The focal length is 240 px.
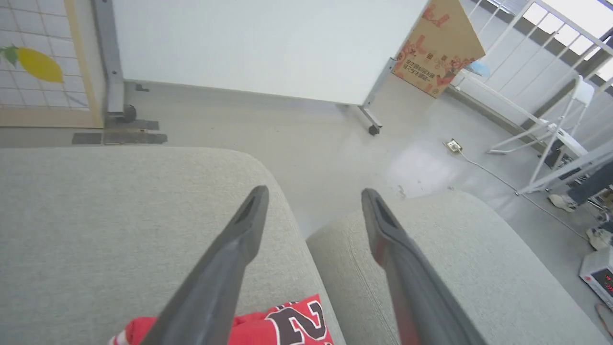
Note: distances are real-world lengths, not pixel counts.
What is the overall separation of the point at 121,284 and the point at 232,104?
93.4 centimetres

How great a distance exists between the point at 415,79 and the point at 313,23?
145.1 centimetres

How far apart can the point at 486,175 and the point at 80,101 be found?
6.613 ft

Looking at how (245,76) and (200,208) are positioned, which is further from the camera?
(245,76)

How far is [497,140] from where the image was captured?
1.999 meters

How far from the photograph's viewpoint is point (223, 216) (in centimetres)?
30.6

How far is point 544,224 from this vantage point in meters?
1.399

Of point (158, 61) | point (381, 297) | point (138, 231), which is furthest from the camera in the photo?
point (158, 61)

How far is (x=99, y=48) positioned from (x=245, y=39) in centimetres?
45.0

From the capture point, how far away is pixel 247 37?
0.856m

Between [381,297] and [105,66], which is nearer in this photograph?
[381,297]

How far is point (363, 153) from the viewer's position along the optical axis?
3.774 feet

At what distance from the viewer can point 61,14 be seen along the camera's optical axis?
1.616ft

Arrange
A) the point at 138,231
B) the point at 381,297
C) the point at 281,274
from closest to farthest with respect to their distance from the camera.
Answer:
the point at 138,231
the point at 281,274
the point at 381,297

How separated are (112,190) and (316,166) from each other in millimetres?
750

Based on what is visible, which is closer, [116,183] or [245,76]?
[116,183]

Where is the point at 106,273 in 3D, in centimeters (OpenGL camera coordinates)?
(-18.8, -9.6, -21.4)

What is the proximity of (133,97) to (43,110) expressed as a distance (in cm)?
27.2

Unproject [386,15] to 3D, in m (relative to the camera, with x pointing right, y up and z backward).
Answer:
(0.338, 0.664, -0.985)

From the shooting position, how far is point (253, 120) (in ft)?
3.337

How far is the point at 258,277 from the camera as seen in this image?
272 mm

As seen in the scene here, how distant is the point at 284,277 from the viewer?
28.7cm

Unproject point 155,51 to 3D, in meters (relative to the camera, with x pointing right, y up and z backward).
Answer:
(-0.513, 0.406, -0.781)
